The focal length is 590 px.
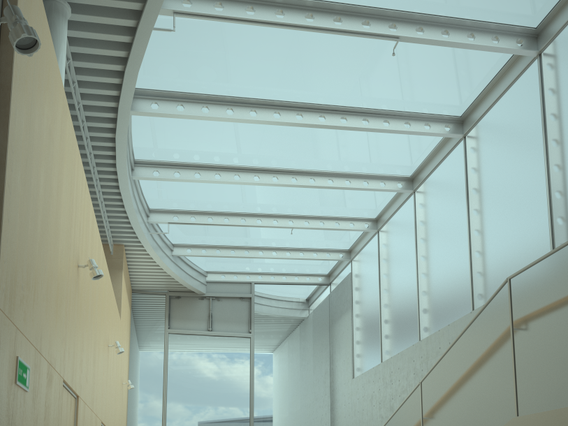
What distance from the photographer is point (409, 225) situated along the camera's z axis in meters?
10.4

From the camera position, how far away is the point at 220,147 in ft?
30.4

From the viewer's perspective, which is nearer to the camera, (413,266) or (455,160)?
(455,160)

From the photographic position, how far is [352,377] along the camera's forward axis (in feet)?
40.3

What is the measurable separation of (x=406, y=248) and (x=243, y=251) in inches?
156

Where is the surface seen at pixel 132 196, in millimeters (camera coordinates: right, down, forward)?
(-2275, -206, 9542)

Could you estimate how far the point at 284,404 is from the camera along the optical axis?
13425mm

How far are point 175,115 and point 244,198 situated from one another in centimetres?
302

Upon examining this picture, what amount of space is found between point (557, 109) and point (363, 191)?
438 centimetres

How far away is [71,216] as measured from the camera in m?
5.19

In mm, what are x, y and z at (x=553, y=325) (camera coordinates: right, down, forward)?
(1697, 670, 3647)

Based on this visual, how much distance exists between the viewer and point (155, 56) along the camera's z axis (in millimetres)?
7431

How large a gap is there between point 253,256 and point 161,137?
4.56 metres

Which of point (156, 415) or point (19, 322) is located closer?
point (19, 322)

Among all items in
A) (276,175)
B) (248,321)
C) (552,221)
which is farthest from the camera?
(248,321)

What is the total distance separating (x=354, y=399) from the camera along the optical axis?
39.2 feet

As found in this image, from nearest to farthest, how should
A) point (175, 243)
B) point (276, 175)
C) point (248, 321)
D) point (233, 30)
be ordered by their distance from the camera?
1. point (233, 30)
2. point (276, 175)
3. point (175, 243)
4. point (248, 321)

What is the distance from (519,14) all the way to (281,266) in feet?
27.1

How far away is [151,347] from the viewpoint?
44.0 ft

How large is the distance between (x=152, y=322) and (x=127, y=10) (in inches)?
343

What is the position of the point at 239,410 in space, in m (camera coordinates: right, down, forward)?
(-1.05, 4.41, 13.17)

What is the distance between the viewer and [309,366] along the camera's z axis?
13954mm

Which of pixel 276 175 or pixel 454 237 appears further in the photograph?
pixel 276 175
